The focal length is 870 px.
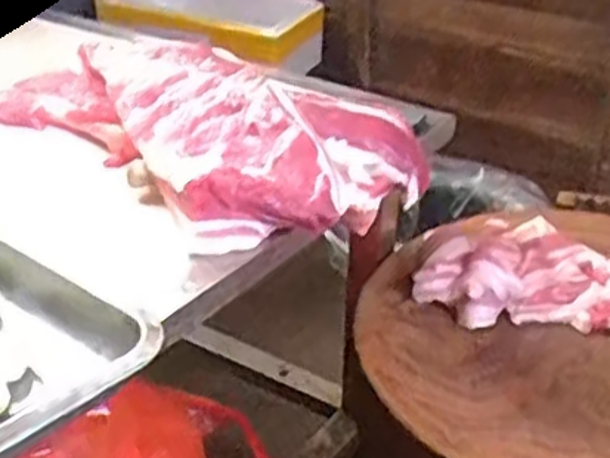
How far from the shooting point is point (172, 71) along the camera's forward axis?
75.3 centimetres

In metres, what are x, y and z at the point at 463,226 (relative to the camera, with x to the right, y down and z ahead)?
(0.164, -0.002, 0.899)

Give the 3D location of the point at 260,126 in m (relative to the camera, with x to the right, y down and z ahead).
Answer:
(-0.035, -0.081, 0.685)

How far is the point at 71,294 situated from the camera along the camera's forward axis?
520mm

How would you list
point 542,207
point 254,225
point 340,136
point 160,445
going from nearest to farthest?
1. point 254,225
2. point 340,136
3. point 160,445
4. point 542,207

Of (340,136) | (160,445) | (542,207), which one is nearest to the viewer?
(340,136)

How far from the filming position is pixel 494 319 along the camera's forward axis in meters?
0.81

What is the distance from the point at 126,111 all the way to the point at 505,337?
394 millimetres

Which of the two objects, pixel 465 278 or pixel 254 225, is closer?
pixel 254 225

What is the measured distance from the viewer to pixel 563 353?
0.78 m

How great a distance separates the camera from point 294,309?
127.7 centimetres

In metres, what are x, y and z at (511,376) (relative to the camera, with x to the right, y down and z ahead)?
(0.178, 0.126, 0.743)

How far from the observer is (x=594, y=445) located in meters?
0.68

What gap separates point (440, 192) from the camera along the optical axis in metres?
1.25

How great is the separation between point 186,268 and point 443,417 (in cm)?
25.0

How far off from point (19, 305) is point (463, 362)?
1.277 ft

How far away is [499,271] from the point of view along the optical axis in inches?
32.05

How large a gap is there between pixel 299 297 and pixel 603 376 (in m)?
0.58

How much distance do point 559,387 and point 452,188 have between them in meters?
0.54

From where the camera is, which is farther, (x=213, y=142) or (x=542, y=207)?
(x=542, y=207)

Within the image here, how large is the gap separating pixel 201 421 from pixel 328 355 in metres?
0.37

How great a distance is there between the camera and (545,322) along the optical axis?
81.3cm

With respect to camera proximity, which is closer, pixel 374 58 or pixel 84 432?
pixel 84 432
